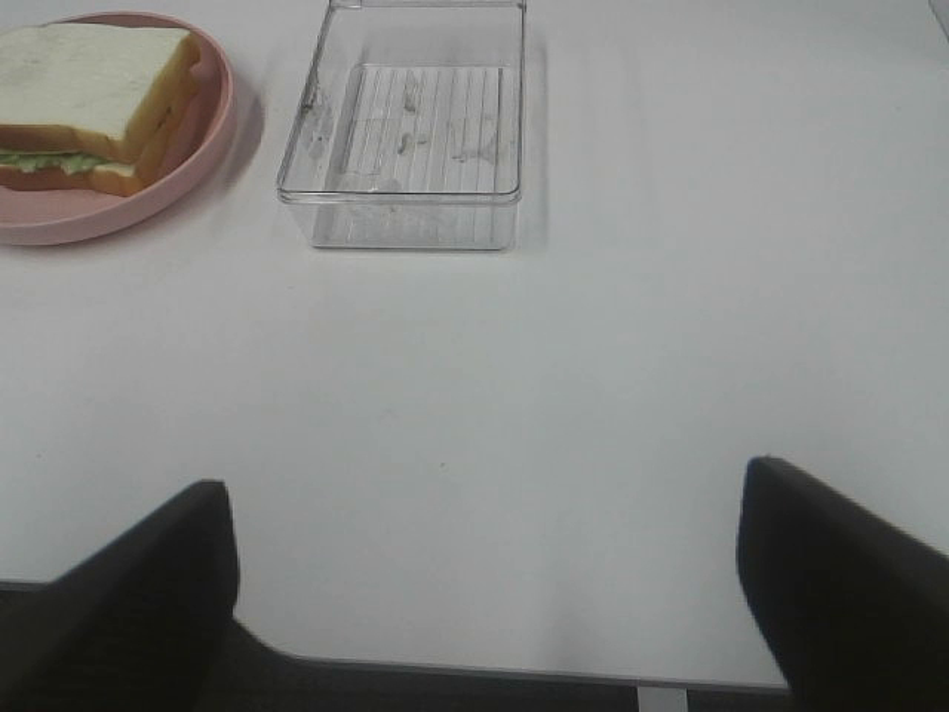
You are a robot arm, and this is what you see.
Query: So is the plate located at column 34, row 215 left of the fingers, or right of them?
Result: Horizontally, the plate is offset from the gripper to the left.
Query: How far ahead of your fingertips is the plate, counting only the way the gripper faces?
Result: Projected onto the approach axis, the distance from the fingertips to the plate comes to 35.0 centimeters.
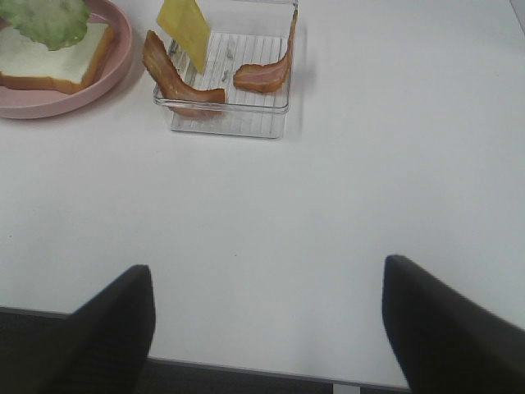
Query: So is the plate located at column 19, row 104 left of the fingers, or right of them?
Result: Horizontally, the plate is offset from the gripper to the left.
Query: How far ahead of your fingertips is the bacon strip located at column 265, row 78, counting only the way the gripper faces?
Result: Projected onto the approach axis, the distance from the fingertips to the bacon strip located at column 265, row 78 comes to 36.7 centimeters.
